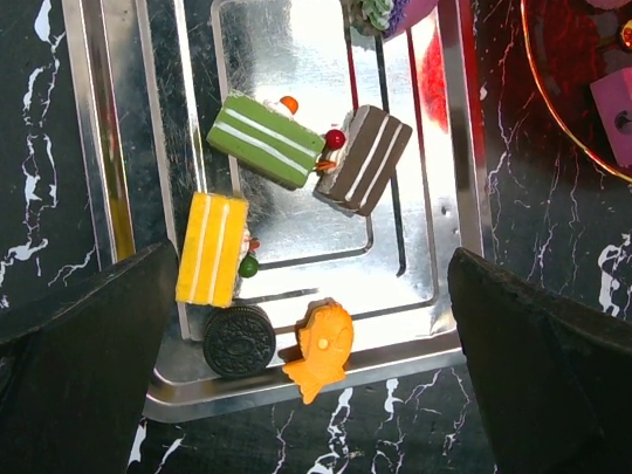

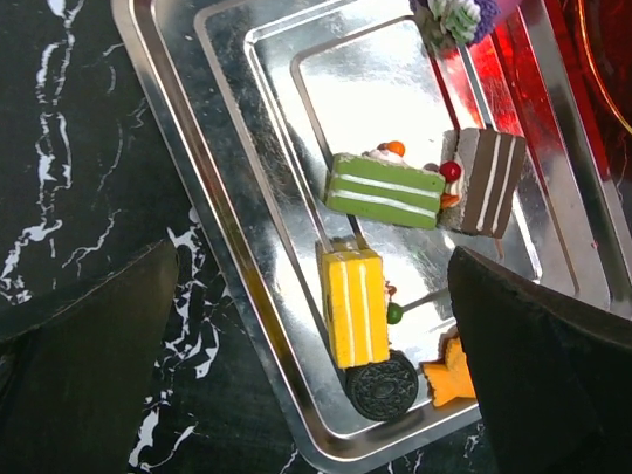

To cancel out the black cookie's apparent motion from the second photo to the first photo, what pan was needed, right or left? Left
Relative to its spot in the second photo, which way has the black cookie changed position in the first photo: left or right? Left
